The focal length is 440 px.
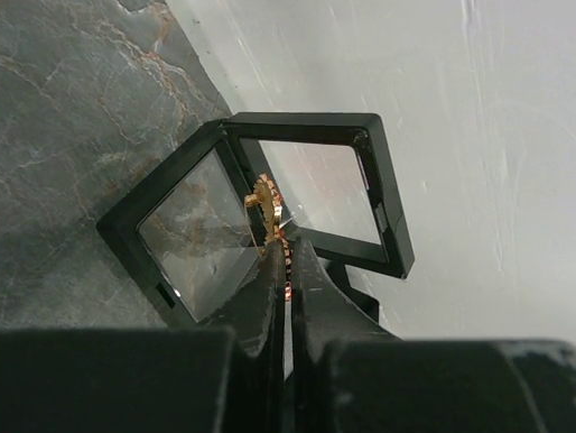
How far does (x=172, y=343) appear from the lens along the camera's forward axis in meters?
0.035

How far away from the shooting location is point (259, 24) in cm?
19.4

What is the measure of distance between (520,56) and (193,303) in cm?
16.1

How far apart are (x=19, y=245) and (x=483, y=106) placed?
0.182 meters

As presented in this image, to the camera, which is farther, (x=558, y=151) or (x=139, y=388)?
(x=558, y=151)

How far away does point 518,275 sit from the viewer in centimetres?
26.4

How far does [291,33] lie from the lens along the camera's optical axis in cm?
19.3

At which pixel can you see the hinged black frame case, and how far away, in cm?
(302,126), 15.8 cm

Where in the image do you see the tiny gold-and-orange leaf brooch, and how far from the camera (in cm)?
(270, 211), 16.6 cm

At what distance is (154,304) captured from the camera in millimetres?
162

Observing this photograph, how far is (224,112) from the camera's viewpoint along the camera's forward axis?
0.198m

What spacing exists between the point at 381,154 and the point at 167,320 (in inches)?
3.92

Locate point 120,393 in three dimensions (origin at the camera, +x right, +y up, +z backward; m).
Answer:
(-0.012, -0.013, -0.033)

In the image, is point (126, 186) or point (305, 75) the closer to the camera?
point (126, 186)

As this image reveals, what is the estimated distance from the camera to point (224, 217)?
0.190m

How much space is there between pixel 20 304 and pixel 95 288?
24mm

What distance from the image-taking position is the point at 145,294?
0.159 m

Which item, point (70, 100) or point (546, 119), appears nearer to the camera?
point (70, 100)

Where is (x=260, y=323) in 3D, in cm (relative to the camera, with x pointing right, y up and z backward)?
(-0.5, -2.0, -8.5)
